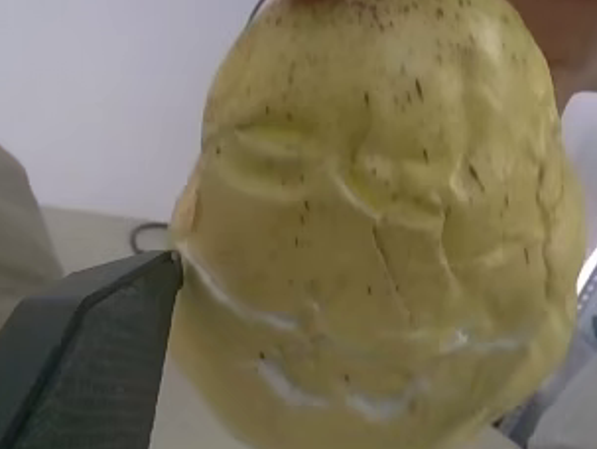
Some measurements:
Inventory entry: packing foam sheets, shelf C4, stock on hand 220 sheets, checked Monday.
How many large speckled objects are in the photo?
Just one
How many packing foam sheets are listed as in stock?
220 sheets
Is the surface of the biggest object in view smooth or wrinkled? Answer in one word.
Wrinkled
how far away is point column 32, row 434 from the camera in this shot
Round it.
6 cm
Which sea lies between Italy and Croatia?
The Adriatic Sea lies between Italy and Croatia.
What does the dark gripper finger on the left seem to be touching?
It seems to be touching the left edge of a yellowish-green lumpy object with dark flecks.
